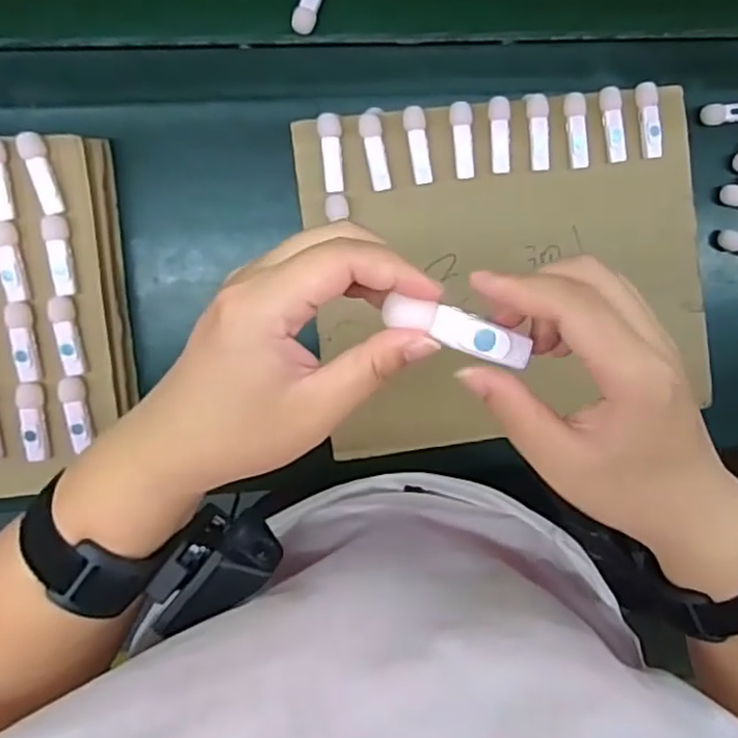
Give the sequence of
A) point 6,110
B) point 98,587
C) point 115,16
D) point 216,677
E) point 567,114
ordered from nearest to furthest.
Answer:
1. point 216,677
2. point 98,587
3. point 567,114
4. point 6,110
5. point 115,16

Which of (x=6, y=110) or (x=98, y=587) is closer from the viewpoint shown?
(x=98, y=587)

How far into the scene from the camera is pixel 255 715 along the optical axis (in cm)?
24.2

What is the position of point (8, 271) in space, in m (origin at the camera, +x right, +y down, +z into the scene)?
(-0.289, -0.083, 0.583)

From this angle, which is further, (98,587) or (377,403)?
(377,403)

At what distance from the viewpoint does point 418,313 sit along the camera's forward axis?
0.871ft

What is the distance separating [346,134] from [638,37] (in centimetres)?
30.9

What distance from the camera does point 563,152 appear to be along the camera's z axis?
55.8 cm

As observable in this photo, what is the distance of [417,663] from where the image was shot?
268 mm

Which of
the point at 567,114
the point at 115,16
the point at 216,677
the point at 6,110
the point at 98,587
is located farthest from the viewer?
the point at 115,16

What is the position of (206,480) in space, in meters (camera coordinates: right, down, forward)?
(-0.061, 0.042, 0.277)

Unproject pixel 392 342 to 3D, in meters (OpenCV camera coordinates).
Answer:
(0.010, -0.011, 0.263)

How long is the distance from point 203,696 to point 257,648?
1.01 inches

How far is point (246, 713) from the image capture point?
24.3 centimetres

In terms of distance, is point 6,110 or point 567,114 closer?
point 567,114

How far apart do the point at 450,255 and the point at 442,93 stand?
15.8cm

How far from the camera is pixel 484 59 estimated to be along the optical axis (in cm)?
60.3

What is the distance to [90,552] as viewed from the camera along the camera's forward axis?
29.6 cm

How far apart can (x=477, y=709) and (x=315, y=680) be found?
6.0cm

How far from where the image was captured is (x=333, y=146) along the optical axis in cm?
55.5

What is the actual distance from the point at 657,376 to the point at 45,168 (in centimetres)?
52.2

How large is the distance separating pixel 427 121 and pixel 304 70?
14.4 cm

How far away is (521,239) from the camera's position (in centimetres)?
58.1
